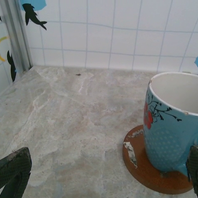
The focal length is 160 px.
To point the jaws dead-on at the round brown wooden coaster at (137, 162), how much should they move horizontally and vertically in the gripper frame?
Right 39 mm and down 95 mm.
Left/right offset of the blue cup at (183, 123) with respect to the end effector?
Right 64 mm.
In this picture, how far from the camera is the round brown wooden coaster at (137, 162)?
208 mm.
Forward distance along the approach axis, fingertips to the blue cup at (183, 123)?
43 mm.
